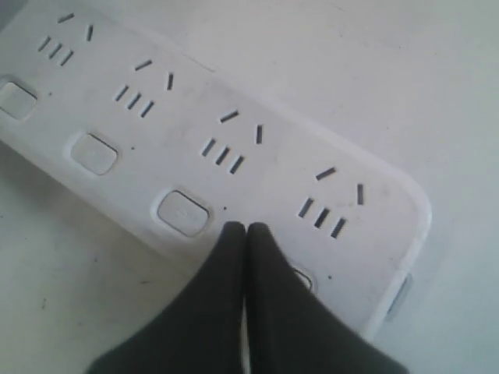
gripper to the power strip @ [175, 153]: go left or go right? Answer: left
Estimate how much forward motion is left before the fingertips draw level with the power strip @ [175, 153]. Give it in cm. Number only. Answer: 2.2
